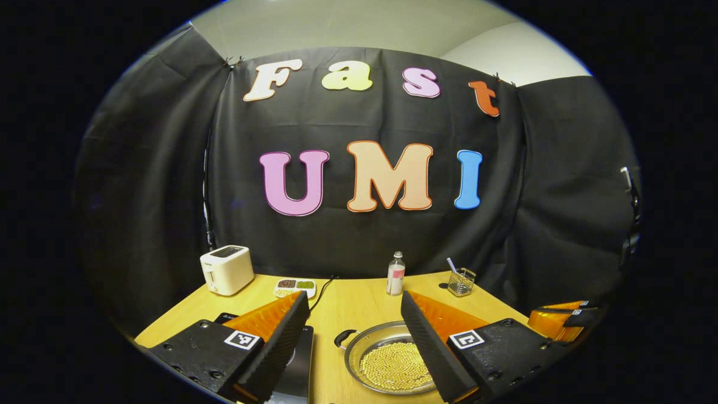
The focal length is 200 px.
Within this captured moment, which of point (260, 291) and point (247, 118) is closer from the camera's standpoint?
point (260, 291)

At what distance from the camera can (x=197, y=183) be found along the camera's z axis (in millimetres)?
657

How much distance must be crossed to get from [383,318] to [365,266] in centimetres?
31.0

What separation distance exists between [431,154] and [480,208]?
0.35m

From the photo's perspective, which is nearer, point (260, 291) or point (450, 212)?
point (260, 291)

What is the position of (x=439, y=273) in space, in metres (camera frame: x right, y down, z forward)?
(0.374, 0.368, 0.776)

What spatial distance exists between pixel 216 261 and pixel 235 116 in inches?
29.55

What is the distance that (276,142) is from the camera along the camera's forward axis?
736 mm

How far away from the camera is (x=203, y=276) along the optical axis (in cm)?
64.4

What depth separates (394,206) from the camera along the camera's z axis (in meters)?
0.74

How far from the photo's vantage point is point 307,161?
733 millimetres

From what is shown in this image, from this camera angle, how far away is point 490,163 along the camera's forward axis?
71.0 cm

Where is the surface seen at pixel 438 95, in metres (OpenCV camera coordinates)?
(0.361, -0.554, 0.697)

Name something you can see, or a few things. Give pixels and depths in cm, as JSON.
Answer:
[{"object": "desk", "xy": [355, 301], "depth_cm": 56.9}]

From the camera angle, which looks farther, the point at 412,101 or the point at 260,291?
the point at 412,101

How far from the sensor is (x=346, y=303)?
1.821 ft

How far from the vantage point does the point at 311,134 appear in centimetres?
72.5

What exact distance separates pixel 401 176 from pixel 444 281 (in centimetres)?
52.7
